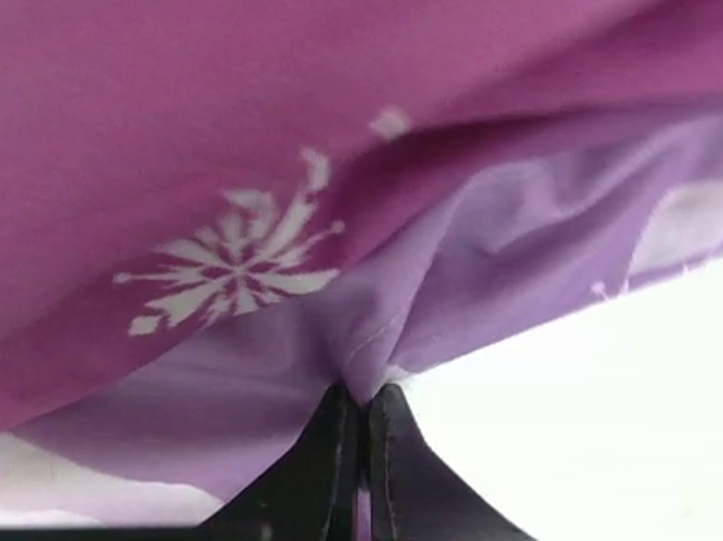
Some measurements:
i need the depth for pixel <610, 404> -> 156 millimetres
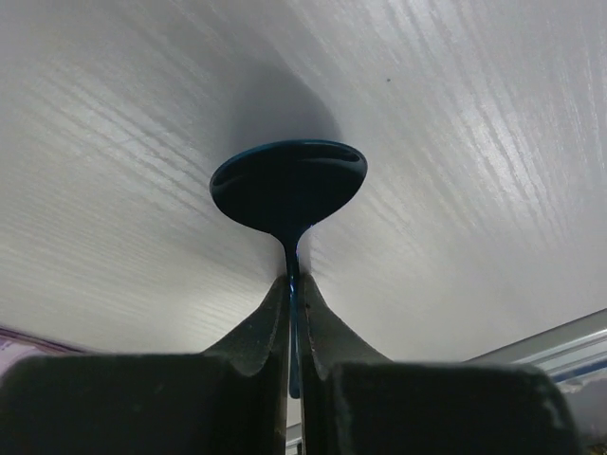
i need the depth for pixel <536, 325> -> 210 millimetres
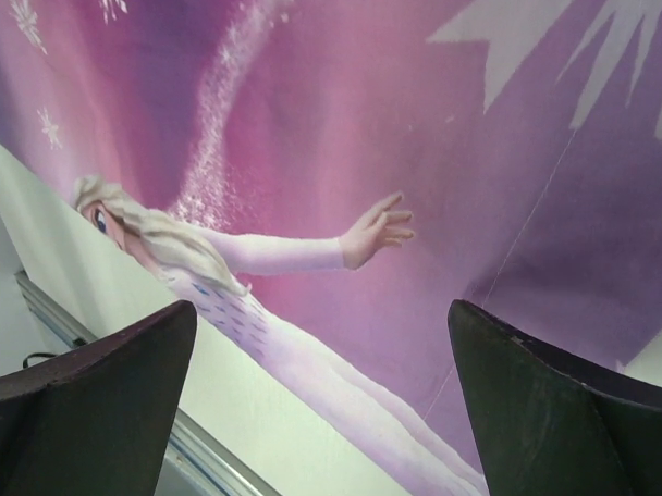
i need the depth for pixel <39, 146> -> 374 millimetres
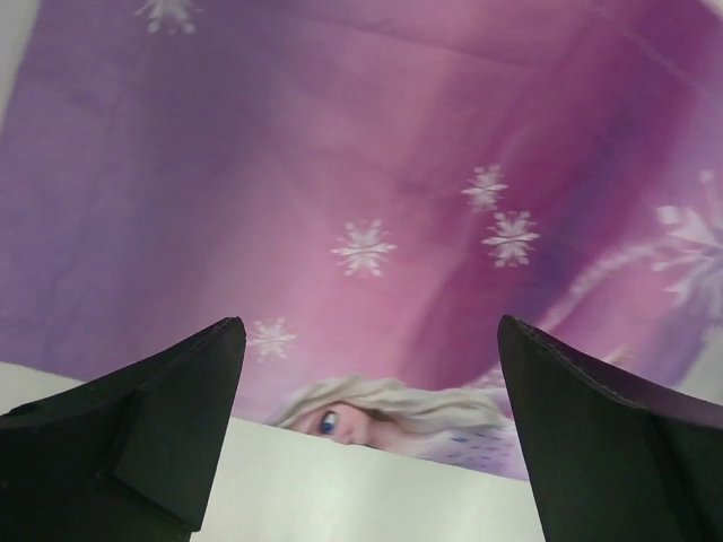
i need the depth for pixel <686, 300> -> 397 millimetres
